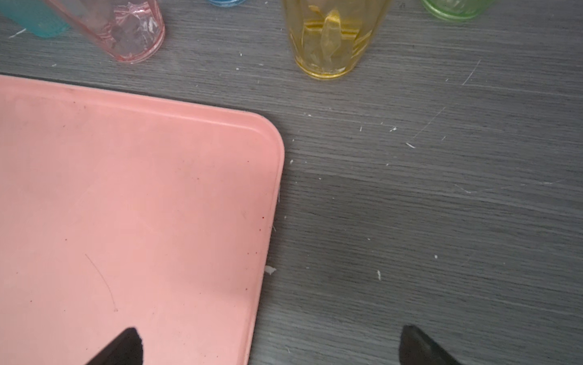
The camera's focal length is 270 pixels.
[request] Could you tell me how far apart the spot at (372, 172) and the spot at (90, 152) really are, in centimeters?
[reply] 23.8 centimetres.
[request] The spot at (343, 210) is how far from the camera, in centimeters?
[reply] 20.8 centimetres.
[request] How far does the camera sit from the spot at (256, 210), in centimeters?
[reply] 20.8 centimetres.
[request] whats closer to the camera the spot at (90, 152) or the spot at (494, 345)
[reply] The spot at (494, 345).
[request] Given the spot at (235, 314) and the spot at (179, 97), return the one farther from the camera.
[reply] The spot at (179, 97).
